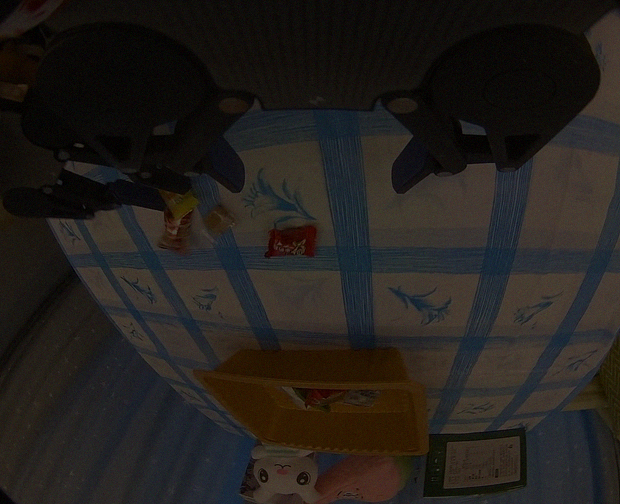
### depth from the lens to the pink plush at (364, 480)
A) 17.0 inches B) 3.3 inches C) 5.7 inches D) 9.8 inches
A

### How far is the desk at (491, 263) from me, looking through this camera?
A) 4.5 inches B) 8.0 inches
B

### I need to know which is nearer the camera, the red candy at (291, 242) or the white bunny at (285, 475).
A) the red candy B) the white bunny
A

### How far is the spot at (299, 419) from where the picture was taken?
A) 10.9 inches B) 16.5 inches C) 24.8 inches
B

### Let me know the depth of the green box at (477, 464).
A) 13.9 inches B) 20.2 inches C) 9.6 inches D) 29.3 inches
A

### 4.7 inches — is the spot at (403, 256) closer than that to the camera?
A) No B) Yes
A

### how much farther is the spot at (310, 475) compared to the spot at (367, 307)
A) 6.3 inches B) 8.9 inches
A

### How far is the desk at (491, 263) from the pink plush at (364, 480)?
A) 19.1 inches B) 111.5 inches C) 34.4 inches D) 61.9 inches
A

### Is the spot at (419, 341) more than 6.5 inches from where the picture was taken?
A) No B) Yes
B

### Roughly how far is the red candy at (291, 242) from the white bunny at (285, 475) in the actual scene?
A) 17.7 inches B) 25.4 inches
A

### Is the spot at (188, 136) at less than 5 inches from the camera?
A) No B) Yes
B

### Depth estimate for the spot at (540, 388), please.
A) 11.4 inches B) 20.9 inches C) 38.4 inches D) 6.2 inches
A

